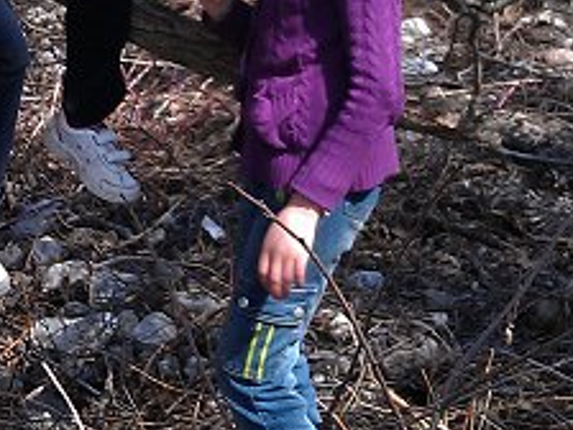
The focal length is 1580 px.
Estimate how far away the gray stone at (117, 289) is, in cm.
398.2
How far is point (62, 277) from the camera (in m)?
3.998
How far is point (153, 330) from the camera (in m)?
3.746
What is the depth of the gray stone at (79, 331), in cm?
375.2
